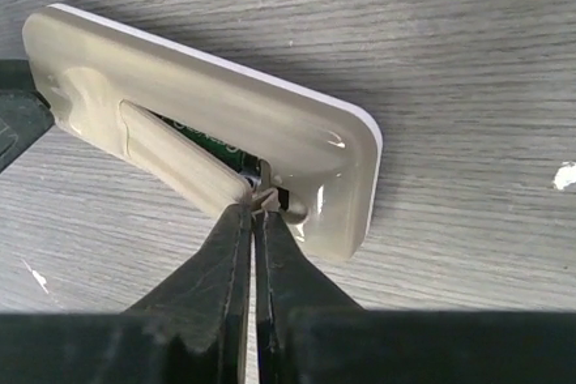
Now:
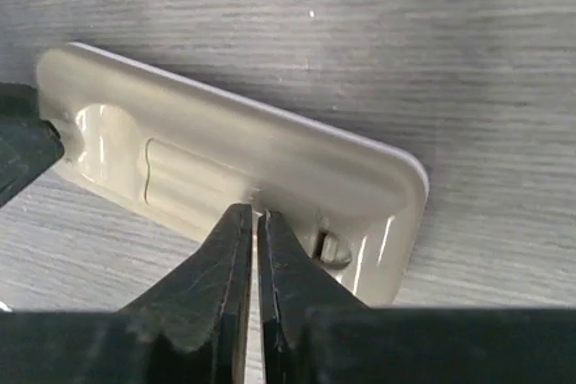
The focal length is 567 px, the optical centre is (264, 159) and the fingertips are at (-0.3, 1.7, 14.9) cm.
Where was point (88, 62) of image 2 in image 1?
[66, 24]
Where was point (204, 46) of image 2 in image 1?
out of view
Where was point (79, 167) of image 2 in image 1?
[72, 126]
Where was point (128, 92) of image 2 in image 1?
[103, 54]
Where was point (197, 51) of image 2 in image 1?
[165, 3]
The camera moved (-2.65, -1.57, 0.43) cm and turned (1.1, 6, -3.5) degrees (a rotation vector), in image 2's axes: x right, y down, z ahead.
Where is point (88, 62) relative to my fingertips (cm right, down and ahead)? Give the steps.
Match in image 1: (66, 24)
Lens distortion: small
With the camera's turn undone = (66, 24) rotated by (-1.1, -6, 3.5) degrees = (7, 16)
Parallax in x = 7 - 88 = -81 px
Pixels from centre = 7 - 264 = -257 px
Depth = (focal length * move right - pixels from centre * move ahead) / parallax = (567 * (-2.65) - (-257) * 0.43) / (-81) = (-1502.55 - (-110.51)) / (-81) = -1392.04 / (-81) = 17.2 cm
Right of the camera = (x - centre x) * depth / focal length = (88 - 264) * 17.2 / 567 = -5.3 cm
Down from the camera = (y - centre y) * depth / focal length = (62 - 159) * 17.2 / 567 = -2.9 cm
Offset = (right, down, depth) - fingertips = (-5.3, -2.9, 17.2) - (-0.3, 1.7, 14.9) = (-5.0, -4.6, 2.3) cm
Would closing now pinch that exact spot? no
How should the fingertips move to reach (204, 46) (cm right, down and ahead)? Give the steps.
Match in image 1: out of view, so can't triangulate
Estimated depth: about 17.1 cm
Right of the camera = (x - centre x) * depth / focal length = (204 - 264) * 17.1 / 567 = -1.8 cm
Down from the camera = (y - centre y) * depth / focal length = (46 - 159) * 17.1 / 567 = -3.4 cm
Offset = (right, down, depth) - fingertips = (-1.8, -3.4, 17.1) - (-0.3, 1.7, 14.9) = (-1.5, -5.1, 2.2) cm
Would closing now pinch that exact spot? no
